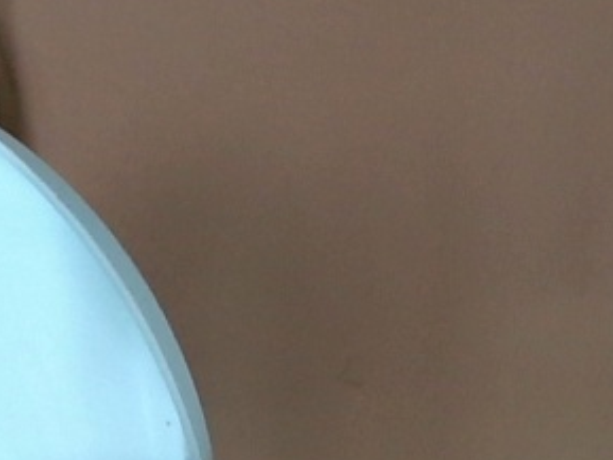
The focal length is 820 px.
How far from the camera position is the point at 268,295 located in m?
0.595

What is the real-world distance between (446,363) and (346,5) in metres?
0.276

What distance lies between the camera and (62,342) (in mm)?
166

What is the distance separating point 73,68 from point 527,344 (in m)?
0.386

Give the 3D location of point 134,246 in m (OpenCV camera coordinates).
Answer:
(-0.121, 0.012, 0.573)

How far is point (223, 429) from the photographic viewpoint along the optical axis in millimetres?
629

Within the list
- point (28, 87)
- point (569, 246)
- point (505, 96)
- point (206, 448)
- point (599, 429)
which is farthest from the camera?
point (599, 429)

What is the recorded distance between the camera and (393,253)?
59.5cm

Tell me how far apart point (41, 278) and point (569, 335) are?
53.7cm

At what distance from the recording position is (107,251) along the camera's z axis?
0.152 meters

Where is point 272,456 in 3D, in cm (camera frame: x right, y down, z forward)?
(-2.7, 17.7, 64.1)

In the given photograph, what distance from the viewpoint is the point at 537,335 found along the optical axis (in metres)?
0.629

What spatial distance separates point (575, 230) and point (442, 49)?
167mm

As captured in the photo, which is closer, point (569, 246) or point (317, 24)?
point (317, 24)

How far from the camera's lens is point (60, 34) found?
522 mm

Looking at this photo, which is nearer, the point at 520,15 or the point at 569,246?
the point at 520,15

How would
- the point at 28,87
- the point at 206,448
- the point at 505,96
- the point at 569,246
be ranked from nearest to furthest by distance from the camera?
the point at 206,448, the point at 28,87, the point at 505,96, the point at 569,246

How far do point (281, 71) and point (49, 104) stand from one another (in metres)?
0.155

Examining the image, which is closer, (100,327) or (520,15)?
(100,327)

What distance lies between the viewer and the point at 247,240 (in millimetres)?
580

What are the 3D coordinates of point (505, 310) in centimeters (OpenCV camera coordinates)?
(14.7, 6.0, 61.9)

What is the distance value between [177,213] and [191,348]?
10.5cm

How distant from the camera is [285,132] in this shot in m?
0.558
